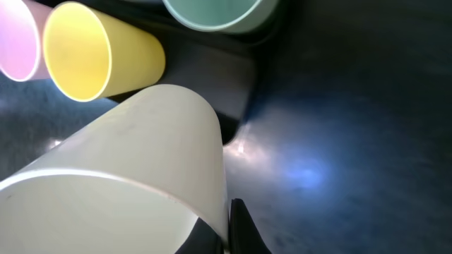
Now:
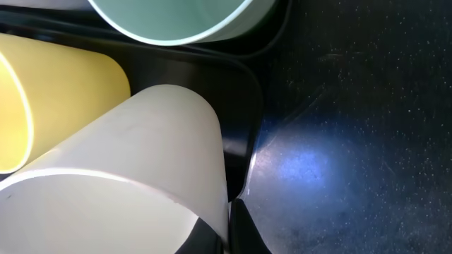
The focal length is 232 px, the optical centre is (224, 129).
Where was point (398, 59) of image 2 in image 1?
[356, 61]
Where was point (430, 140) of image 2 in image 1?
[373, 121]
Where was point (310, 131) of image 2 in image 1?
[291, 107]
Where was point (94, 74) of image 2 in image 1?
[145, 46]
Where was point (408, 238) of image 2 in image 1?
[352, 194]
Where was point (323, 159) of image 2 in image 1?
[299, 129]
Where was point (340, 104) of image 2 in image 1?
[315, 88]
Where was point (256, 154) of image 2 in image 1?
[251, 120]
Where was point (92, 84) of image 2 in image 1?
[144, 52]
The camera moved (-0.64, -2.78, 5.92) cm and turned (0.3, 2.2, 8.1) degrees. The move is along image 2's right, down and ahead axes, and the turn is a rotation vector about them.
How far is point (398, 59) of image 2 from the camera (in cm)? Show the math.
Match in image 1: (356, 61)
Lens distortion: small
Without the rotation = (356, 61) rotated by (-0.3, -2.2, -8.1) degrees = (334, 47)
Parallax in x = 334 - 398 = -64 px
Pixels from centre = 334 - 224 = 110 px
Depth = (focal length × move right - pixels from centre × move ahead) / parallax = (232 × (-0.64) - 110 × 5.92) / (-64) = (-148.48 - 651.2) / (-64) = -799.68 / (-64) = 12.5 cm
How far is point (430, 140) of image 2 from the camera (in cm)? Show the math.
Match in image 1: (373, 121)
Lens distortion: small
Without the rotation = (373, 121) rotated by (-0.3, -2.2, -8.1) degrees = (358, 103)
Parallax in x = 358 - 430 = -72 px
Pixels from centre = 358 - 224 = 134 px
Depth = (focal length × move right - pixels from centre × move ahead) / parallax = (232 × (-0.64) - 134 × 5.92) / (-72) = (-148.48 - 793.28) / (-72) = -941.76 / (-72) = 13.1 cm
